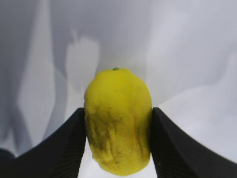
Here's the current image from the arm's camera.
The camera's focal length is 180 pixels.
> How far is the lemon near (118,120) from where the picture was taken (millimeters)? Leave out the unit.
107
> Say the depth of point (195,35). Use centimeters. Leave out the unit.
13.3
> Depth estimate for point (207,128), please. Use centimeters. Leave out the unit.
14.3
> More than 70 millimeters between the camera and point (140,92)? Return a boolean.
true
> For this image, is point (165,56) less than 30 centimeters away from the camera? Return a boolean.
true
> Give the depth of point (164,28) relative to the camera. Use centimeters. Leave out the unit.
13.3
